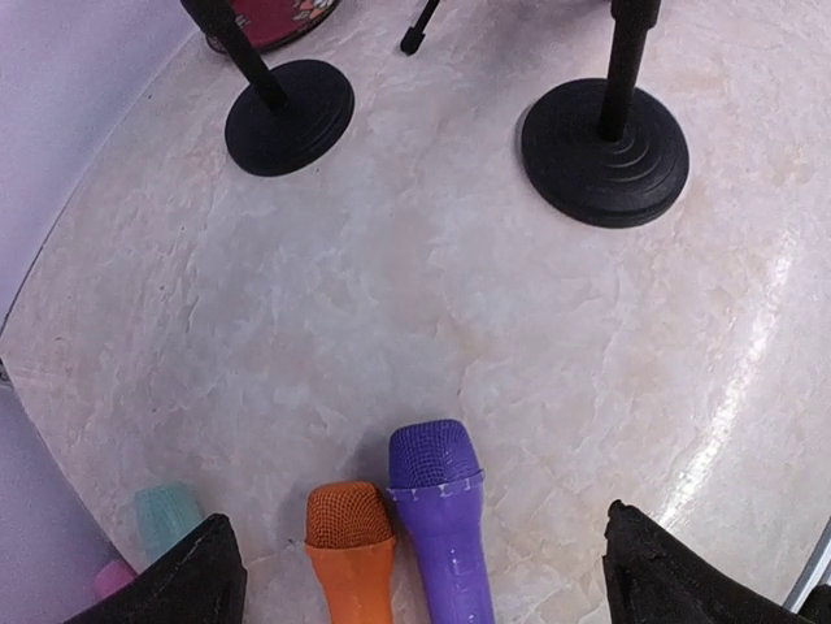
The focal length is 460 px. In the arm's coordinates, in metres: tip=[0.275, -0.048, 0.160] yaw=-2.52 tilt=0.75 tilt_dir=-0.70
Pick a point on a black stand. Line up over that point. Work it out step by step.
Black stand: pixel (613, 172)
Spot straight below the gripper: (477, 485)
Gap right in the picture ≈ 0.091 m
Gap up in the picture ≈ 0.172 m
Picture right, in the arm's axes = (cos(yaw), sin(yaw)) = (cos(-2.52), sin(-2.52)) = (-0.813, -0.582)
Picture up, in the arm's axes = (-sin(yaw), cos(yaw)) = (0.582, -0.813)
Move = gap right × picture right + gap up × picture up = 0.091 × (-0.813, -0.582) + 0.172 × (0.582, -0.813) = (0.026, -0.193) m
Target = tip + move = (0.275, -0.048) + (0.026, -0.193) = (0.301, -0.241) m
Distance to move = √(0.026² + (-0.193)²) = 0.195 m
Lined up already (within 0.02 m)? 0.195 ≥ 0.02, so no
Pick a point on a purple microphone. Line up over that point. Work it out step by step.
Purple microphone: pixel (436, 477)
Spot straight below the gripper: (477, 485)
Gap right in the picture ≈ -0.018 m
Gap up in the picture ≈ 0.004 m
Picture right, in the arm's axes = (cos(yaw), sin(yaw)) = (cos(-2.52), sin(-2.52)) = (-0.813, -0.582)
Picture up, in the arm's axes = (-sin(yaw), cos(yaw)) = (0.582, -0.813)
Move = gap right × picture right + gap up × picture up = -0.018 × (-0.813, -0.582) + 0.004 × (0.582, -0.813) = (0.017, 0.007) m
Target = tip + move = (0.275, -0.048) + (0.017, 0.007) = (0.292, -0.041) m
Distance to move = √(0.017² + 0.007²) = 0.018 m
Lined up already (within 0.02 m)? 0.018 < 0.02, so yes
